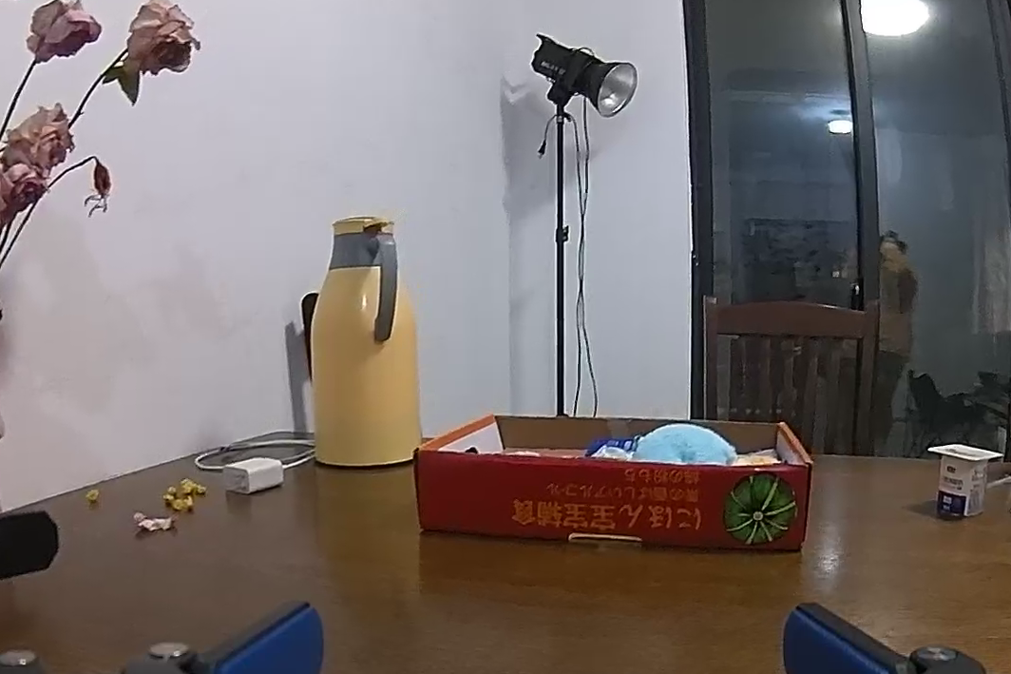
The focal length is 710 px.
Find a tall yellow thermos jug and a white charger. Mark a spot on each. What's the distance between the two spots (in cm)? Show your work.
Tall yellow thermos jug: at (361, 324), depth ≈ 81.6 cm
White charger: at (256, 474), depth ≈ 72.1 cm
Offset in the image plane ≈ 19.9 cm
Depth offset = 81.6 − 72.1 = 9.5 cm
Distance = √(offset in the image plane² + depth offset²) = √(19.9² + 9.5²) = 22.1 cm
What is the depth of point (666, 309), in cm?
221.5
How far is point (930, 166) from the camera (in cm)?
201.6
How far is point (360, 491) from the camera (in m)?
0.741
